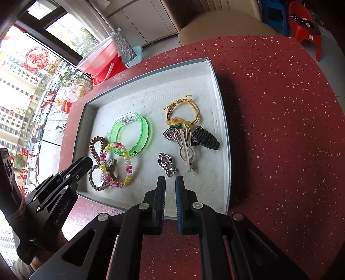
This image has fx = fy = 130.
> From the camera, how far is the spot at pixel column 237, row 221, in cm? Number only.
6.2
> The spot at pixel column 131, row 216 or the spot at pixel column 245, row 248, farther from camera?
spot at pixel column 131, row 216
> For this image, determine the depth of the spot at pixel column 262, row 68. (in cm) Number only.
15.3
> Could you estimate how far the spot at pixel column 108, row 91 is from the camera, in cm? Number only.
23.5
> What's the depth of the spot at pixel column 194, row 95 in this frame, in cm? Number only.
18.6
